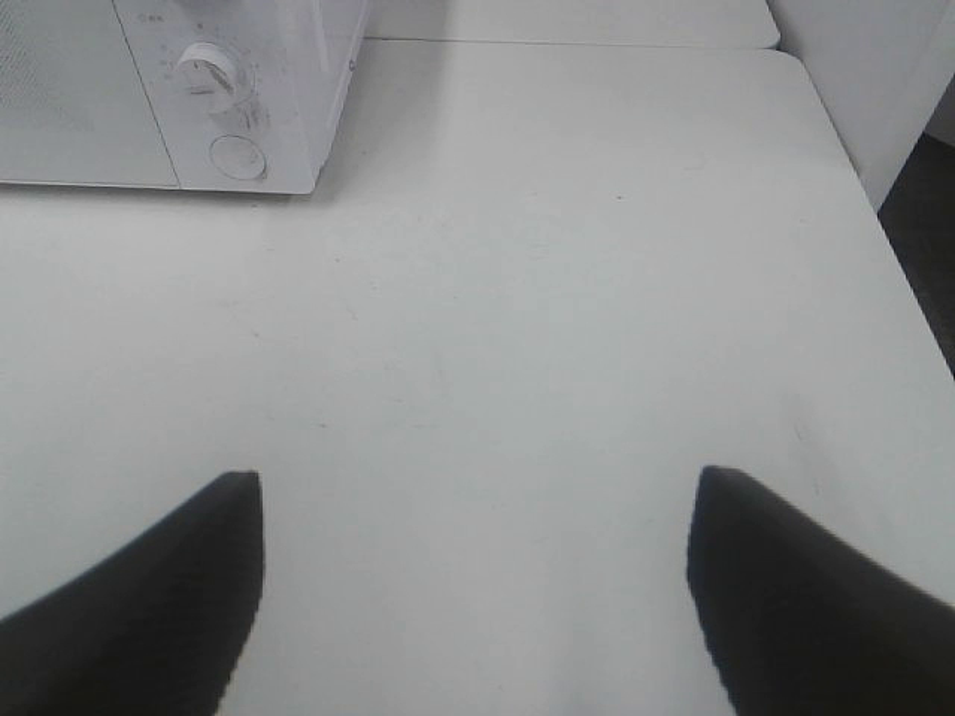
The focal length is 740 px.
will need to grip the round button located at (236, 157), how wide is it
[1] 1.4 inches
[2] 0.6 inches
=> 1
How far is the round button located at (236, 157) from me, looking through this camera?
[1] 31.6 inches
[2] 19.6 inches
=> 2
